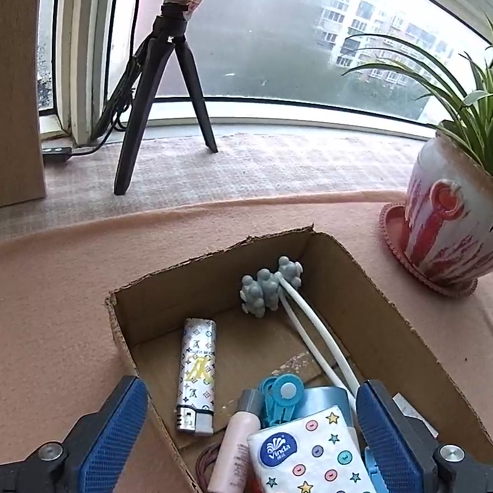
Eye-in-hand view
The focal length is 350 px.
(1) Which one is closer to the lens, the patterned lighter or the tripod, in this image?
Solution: The patterned lighter.
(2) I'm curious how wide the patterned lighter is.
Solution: Roughly 0.9 inches.
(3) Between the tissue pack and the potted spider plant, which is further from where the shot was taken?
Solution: The potted spider plant.
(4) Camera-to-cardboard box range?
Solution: Roughly 9.2 inches.
